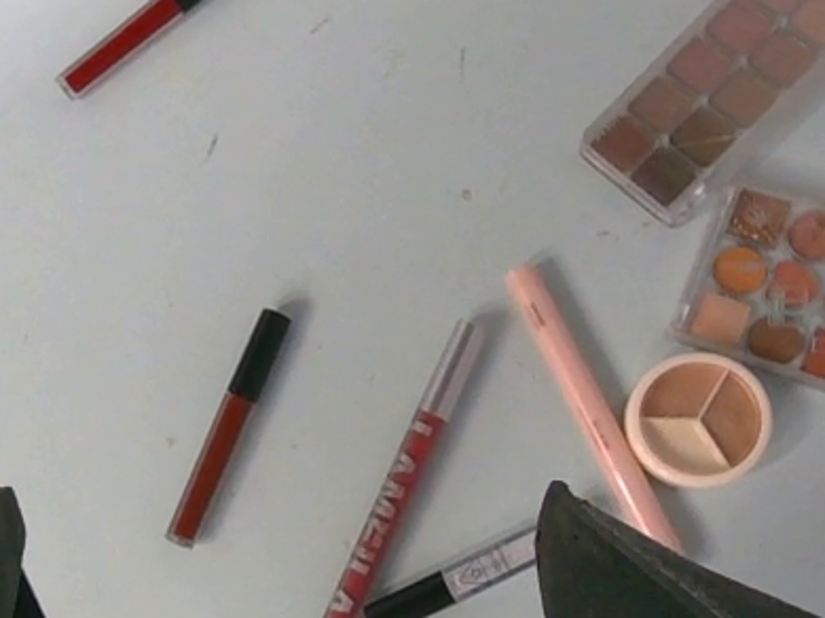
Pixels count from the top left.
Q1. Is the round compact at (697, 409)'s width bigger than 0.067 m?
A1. no

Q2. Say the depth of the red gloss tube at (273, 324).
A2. The red gloss tube at (273, 324) appears at a camera distance of 0.379 m.

